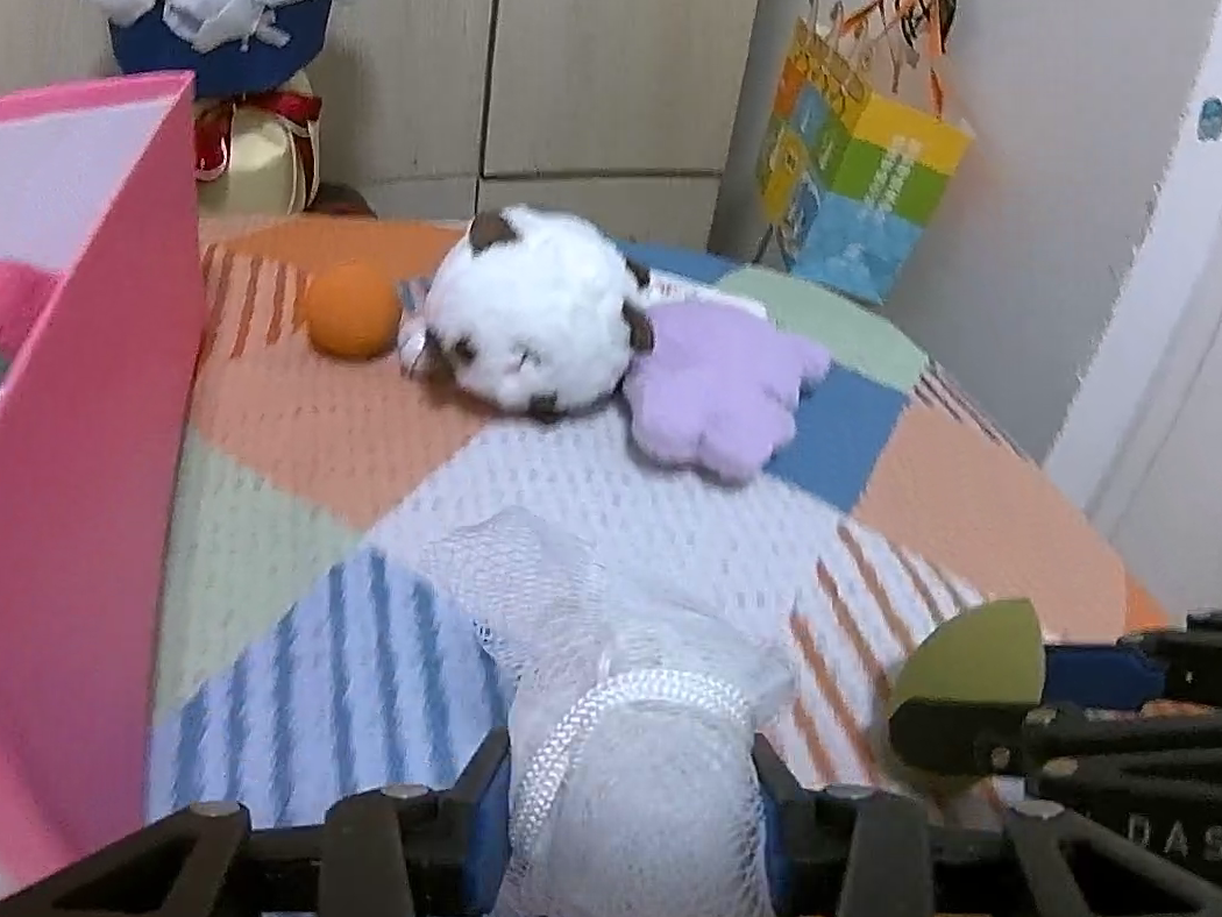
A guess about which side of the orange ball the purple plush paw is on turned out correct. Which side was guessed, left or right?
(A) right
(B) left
A

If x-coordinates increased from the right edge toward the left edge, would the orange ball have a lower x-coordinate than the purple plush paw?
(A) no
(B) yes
A

